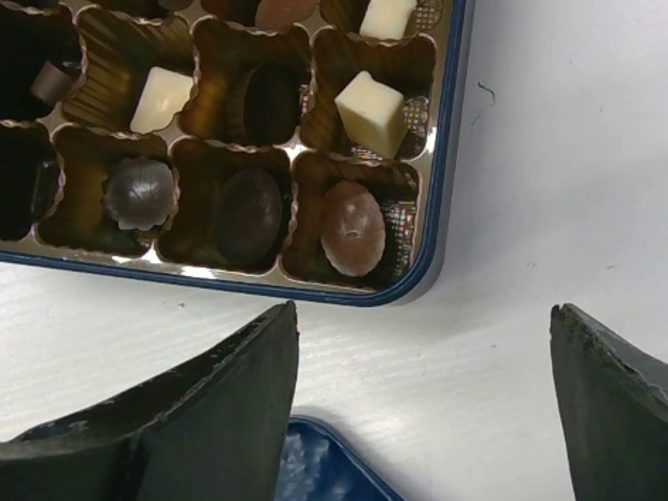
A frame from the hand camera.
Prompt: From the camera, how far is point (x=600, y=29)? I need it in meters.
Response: approximately 0.234 m

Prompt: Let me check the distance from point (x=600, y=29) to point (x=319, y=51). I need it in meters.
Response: approximately 0.117 m

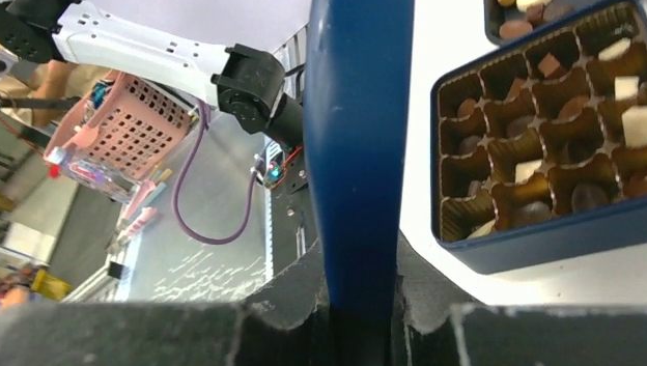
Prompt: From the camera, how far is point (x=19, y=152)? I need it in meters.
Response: approximately 4.874 m

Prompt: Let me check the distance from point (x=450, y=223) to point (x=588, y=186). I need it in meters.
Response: approximately 0.104 m

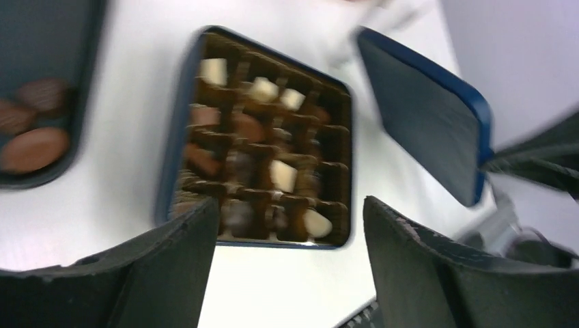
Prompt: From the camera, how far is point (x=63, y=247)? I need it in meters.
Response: approximately 0.214 m

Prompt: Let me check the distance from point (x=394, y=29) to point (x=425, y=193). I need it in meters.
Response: approximately 0.288 m

